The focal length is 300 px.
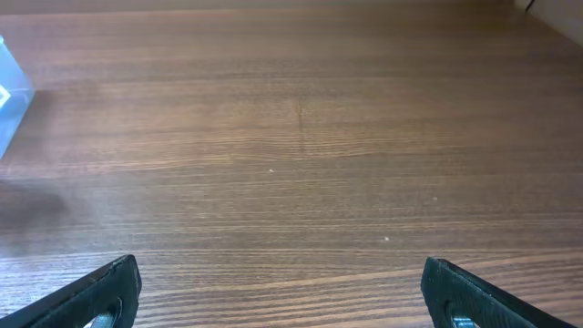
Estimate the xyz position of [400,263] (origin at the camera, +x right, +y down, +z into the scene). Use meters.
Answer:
(0.086, 0.078, 0.228)

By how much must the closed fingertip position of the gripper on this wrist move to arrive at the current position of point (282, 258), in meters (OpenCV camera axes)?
(-0.004, 0.039, 0.134)

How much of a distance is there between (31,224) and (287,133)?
0.241 metres

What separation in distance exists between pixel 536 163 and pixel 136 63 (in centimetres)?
49.9

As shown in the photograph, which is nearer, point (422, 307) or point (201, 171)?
point (422, 307)

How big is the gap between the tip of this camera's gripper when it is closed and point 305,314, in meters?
0.129

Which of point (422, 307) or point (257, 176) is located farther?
point (257, 176)

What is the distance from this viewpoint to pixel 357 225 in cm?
24.9

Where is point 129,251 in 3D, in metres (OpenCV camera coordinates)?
(-0.125, 0.069, 0.230)

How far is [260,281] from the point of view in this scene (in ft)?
0.711

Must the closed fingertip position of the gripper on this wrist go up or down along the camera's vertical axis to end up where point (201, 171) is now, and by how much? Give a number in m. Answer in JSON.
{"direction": "up", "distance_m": 0.026}

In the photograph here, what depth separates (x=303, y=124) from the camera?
1.089 ft

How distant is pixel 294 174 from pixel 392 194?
0.092 meters

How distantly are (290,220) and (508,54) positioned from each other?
44.8cm

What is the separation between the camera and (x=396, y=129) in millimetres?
330

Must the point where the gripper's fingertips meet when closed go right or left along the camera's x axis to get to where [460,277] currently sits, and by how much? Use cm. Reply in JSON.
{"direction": "right", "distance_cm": 4.6}

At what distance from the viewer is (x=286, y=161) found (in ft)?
0.967

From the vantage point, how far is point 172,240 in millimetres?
236

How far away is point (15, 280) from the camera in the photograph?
0.213 metres

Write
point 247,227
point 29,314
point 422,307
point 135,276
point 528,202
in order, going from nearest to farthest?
point 29,314 < point 135,276 < point 422,307 < point 247,227 < point 528,202

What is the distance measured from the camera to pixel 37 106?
344 millimetres

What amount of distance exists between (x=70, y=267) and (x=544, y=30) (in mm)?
742

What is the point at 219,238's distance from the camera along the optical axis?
23.9cm

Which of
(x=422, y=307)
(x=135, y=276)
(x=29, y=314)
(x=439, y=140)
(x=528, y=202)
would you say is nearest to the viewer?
(x=29, y=314)

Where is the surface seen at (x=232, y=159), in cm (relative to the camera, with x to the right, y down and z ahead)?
(-5.6, -0.3, 29.4)

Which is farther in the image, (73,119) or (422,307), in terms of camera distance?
(73,119)

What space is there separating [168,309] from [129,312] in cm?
13.2
